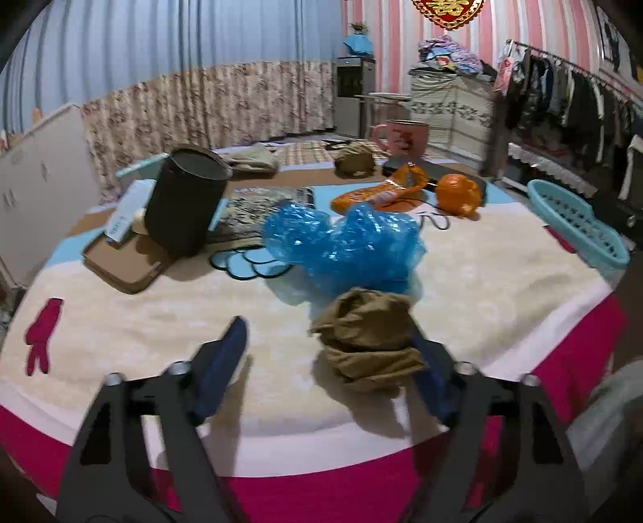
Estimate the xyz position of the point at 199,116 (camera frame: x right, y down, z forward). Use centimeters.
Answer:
(-112.0, -128.8, 182.4)

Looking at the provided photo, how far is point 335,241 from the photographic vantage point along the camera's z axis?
0.138 m

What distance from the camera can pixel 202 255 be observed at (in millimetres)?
194

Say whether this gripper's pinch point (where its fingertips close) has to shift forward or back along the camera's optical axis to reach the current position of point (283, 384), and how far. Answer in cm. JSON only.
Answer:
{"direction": "back", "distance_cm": 2.0}

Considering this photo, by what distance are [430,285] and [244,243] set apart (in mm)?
148

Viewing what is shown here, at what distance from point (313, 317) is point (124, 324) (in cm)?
13.8

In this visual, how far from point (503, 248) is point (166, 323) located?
0.294 m

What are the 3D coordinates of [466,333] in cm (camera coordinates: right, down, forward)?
(9.0, 4.7, 12.9)

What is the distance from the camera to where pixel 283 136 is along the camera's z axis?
263.5cm

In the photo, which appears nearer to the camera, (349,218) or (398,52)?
(349,218)

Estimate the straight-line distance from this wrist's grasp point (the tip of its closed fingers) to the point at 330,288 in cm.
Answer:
2.0

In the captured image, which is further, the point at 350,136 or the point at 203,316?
the point at 350,136

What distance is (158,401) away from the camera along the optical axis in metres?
0.052

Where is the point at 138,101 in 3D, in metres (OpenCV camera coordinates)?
(-1.532, -1.297, 1.340)

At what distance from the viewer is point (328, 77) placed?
248.4cm

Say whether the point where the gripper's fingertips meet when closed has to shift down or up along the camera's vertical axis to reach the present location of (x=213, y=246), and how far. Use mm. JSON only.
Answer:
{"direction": "up", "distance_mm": 43}

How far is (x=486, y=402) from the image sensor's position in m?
0.052

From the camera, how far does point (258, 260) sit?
0.188 meters

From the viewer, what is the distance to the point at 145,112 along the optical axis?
145.0 centimetres

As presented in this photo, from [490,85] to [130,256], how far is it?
227.7 centimetres

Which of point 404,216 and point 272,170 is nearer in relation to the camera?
point 404,216

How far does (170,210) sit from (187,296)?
6.8 cm

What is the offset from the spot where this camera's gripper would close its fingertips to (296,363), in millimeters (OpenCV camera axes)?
(-13, 21, -10)

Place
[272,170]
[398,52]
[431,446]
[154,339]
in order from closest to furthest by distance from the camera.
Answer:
[431,446], [154,339], [272,170], [398,52]

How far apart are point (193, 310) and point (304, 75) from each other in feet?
9.866

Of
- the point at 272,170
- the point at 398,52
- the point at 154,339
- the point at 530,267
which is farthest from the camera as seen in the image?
the point at 398,52

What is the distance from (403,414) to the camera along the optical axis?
0.310 feet
